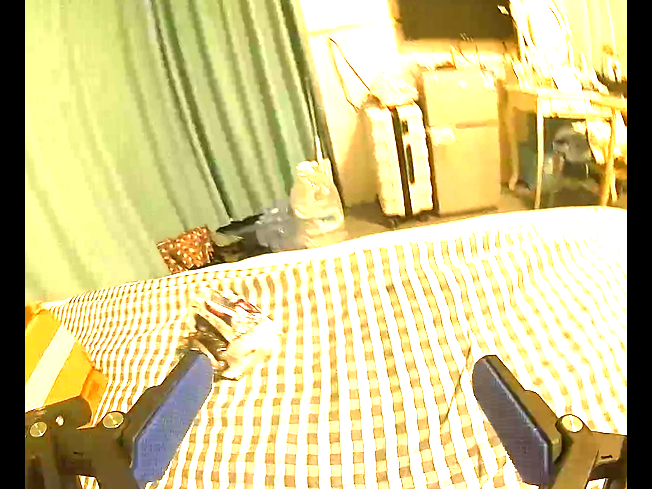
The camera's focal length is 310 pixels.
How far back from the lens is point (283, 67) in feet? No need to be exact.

5 feet

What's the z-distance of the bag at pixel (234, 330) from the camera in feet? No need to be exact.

1 foot

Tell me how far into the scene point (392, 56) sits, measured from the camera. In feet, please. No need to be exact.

5 feet

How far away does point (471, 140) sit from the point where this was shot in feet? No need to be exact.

4 feet

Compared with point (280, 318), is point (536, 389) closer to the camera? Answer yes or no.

yes

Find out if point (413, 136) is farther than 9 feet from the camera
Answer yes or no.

no

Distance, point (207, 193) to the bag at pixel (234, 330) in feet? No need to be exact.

6 feet

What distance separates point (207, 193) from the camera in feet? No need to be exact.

6 feet

